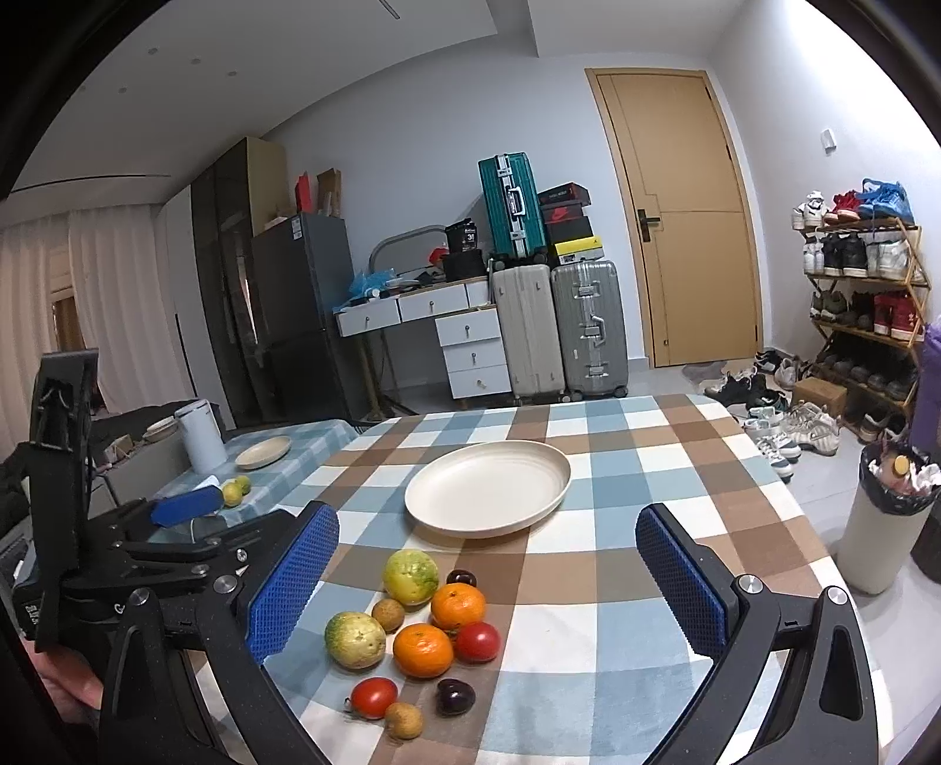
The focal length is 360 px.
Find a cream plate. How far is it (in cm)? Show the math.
Location: (481, 489)
Edges: (405, 501), (570, 478)
Size in pixels = sqrt((570 - 405)^2 + (501 - 478)^2) = 167 px
Physical size ≈ 19.3 cm
Distance from the camera = focal length * physical size / size in pixels = 360 * 19.3 / 167 = 41.6 cm
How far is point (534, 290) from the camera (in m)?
1.774
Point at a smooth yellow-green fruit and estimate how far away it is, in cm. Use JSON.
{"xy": [230, 489], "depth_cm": 66.3}
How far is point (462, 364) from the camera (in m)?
2.004
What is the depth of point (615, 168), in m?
1.846
